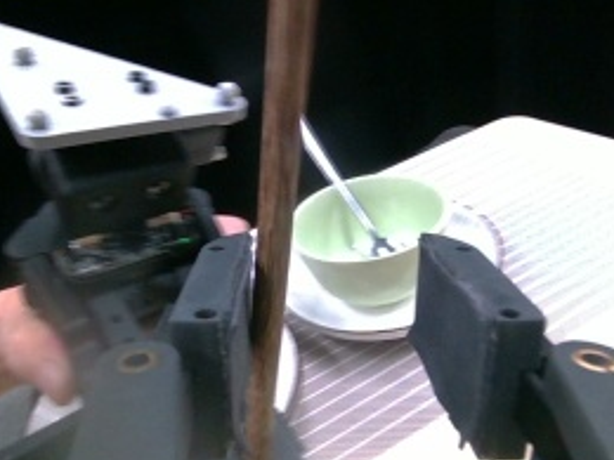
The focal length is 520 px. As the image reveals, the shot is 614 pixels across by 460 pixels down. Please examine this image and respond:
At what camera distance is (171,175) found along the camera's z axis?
15.6 centimetres

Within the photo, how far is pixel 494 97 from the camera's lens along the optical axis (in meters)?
1.706

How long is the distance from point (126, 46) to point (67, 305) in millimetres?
1144

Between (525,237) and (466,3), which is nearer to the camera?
(525,237)

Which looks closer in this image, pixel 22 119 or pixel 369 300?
pixel 22 119

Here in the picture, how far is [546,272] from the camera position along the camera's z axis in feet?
1.311

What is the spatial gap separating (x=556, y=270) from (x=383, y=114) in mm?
1333

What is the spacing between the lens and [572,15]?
1.349 meters

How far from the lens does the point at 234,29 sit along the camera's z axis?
1.277m

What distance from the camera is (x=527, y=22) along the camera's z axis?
1472 millimetres

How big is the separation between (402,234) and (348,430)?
0.177m

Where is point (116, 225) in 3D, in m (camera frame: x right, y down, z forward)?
(-0.063, -0.002, 0.169)

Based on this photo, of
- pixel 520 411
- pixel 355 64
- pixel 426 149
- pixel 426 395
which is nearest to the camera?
pixel 520 411

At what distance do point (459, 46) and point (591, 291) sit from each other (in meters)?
1.544

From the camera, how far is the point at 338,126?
5.203 feet

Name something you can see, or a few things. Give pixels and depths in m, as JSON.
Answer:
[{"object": "chopstick", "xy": [279, 196], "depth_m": 0.084}]

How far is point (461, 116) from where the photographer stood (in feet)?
6.163

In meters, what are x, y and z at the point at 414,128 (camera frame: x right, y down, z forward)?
(0.364, -0.345, 1.767)
